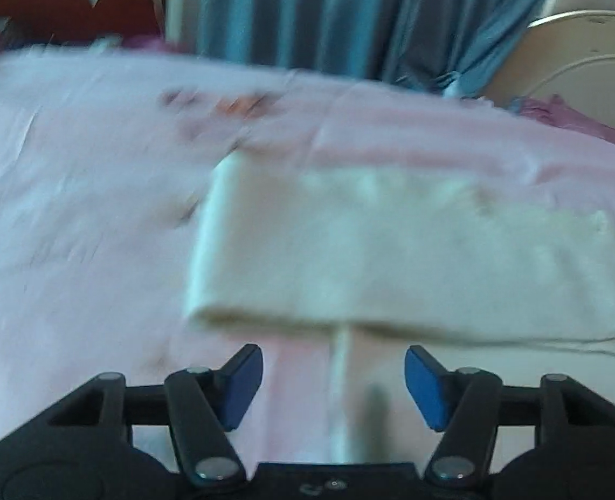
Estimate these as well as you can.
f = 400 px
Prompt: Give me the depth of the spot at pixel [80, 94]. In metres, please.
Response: roughly 0.361 metres

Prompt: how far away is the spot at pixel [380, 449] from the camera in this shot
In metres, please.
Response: roughly 0.159 metres

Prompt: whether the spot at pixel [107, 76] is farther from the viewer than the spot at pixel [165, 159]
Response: yes

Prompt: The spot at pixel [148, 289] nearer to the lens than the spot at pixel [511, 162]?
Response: yes

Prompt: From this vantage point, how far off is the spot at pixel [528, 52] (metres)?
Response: roughly 1.300 metres

